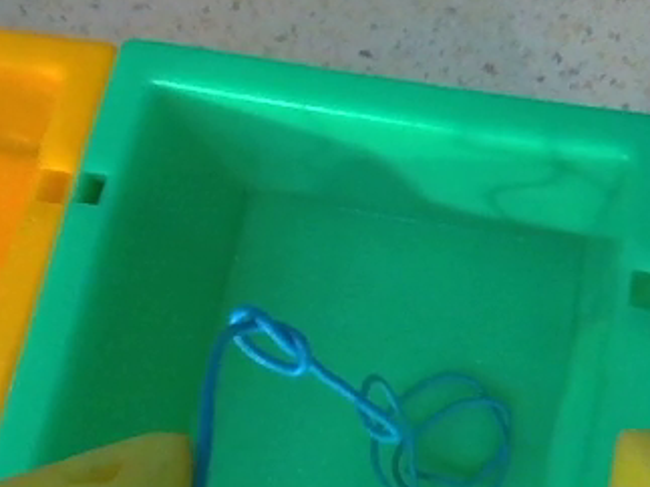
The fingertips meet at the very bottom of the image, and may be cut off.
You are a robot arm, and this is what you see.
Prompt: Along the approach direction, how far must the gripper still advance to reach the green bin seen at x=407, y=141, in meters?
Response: 0.086

